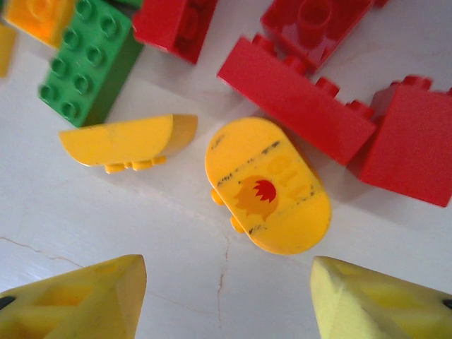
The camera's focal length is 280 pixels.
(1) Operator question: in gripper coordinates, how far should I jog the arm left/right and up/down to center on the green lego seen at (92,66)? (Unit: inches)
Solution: left 2.7 in, up 2.2 in
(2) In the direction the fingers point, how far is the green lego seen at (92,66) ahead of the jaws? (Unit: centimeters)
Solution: about 8.0 cm
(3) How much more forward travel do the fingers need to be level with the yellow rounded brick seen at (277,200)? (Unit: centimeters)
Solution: about 2.9 cm
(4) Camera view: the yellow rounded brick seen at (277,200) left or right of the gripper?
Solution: right
